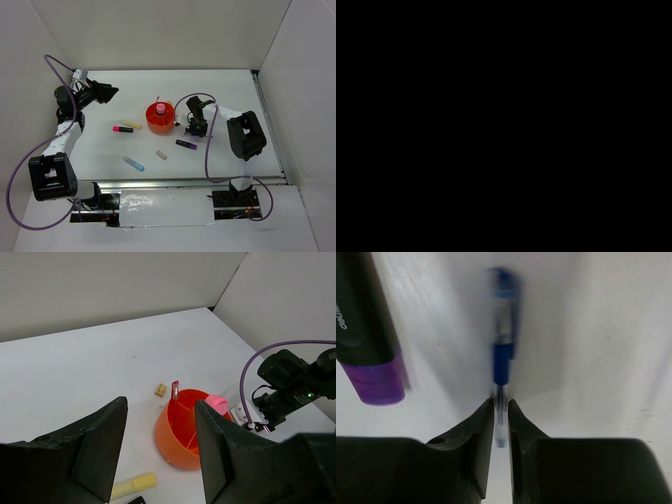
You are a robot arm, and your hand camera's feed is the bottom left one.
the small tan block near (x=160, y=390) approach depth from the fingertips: 23 centimetres
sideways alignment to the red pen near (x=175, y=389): 2 centimetres right
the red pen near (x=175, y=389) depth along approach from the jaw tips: 15 centimetres
